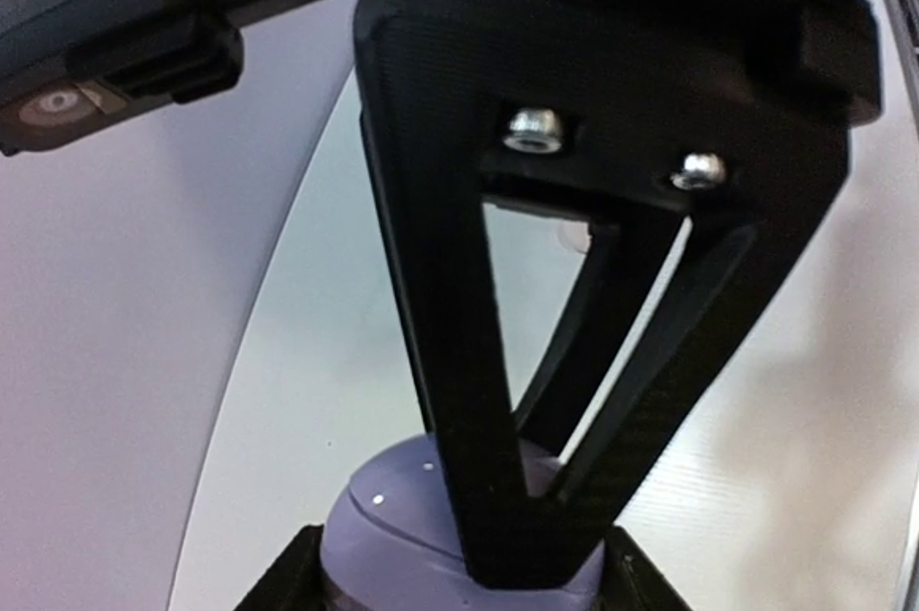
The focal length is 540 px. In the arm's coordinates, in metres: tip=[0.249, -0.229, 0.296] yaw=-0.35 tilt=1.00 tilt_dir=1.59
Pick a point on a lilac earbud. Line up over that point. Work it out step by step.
Lilac earbud: pixel (403, 592)
Where the gripper would land: (461, 555)
Error right in the picture ≈ 0.001 m
Error up in the picture ≈ -0.005 m
Picture right, in the arm's axes = (cos(yaw), sin(yaw)) = (cos(-0.35), sin(-0.35)) = (0.939, -0.343)
Picture up, in the arm's axes = (-sin(yaw), cos(yaw)) = (0.343, 0.939)
Move = error right · picture right + error up · picture up = 0.001 · (0.939, -0.343) + (-0.005) · (0.343, 0.939) = (-0.001, -0.005) m
Target = tip + move = (0.249, -0.229) + (-0.001, -0.005) = (0.248, -0.234) m
Distance to move = √((-0.001)² + (-0.005)²) = 0.005 m
Lined up before moving (within 0.02 m)? 0.005 < 0.02, so yes
